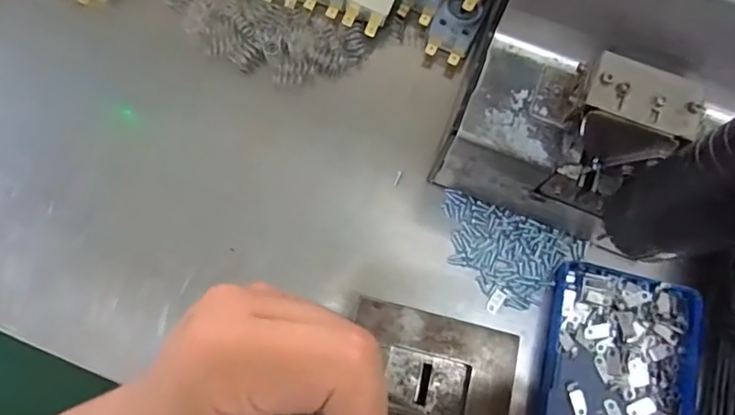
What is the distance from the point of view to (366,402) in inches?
6.36

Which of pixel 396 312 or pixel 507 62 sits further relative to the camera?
pixel 396 312

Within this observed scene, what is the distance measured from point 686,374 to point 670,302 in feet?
0.12

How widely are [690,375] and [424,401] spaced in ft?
0.44

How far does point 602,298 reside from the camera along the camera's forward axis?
29.3 centimetres

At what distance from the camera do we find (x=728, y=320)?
0.867 feet

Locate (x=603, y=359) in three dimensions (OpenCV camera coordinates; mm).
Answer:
(120, 76, 289)

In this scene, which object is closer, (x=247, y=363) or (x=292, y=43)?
(x=247, y=363)

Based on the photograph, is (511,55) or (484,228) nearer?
(511,55)

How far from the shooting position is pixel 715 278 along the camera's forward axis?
28.6cm

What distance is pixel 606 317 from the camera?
11.49 inches

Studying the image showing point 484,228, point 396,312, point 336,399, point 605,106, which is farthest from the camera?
point 484,228

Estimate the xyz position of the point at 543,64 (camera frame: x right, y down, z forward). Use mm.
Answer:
(79, -65, 244)

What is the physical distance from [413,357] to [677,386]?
13.3 cm

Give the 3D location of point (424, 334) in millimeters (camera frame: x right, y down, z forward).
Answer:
(27, 59, 267)

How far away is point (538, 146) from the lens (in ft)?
0.77

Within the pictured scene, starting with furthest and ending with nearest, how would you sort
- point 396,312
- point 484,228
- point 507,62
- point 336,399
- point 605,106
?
1. point 484,228
2. point 396,312
3. point 507,62
4. point 605,106
5. point 336,399

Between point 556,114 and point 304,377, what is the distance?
155 millimetres

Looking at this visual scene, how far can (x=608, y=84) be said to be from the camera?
8.49 inches

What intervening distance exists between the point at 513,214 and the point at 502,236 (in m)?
0.01

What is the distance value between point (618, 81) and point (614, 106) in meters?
0.01

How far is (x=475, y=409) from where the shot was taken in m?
0.26

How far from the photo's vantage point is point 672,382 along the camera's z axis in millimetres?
283
